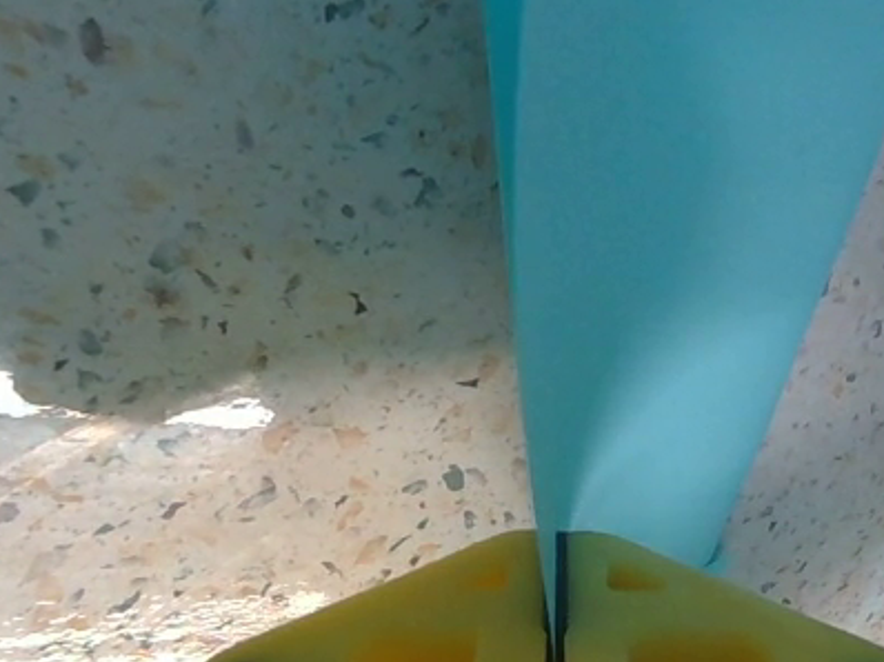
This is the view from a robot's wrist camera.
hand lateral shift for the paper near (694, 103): right 17 mm
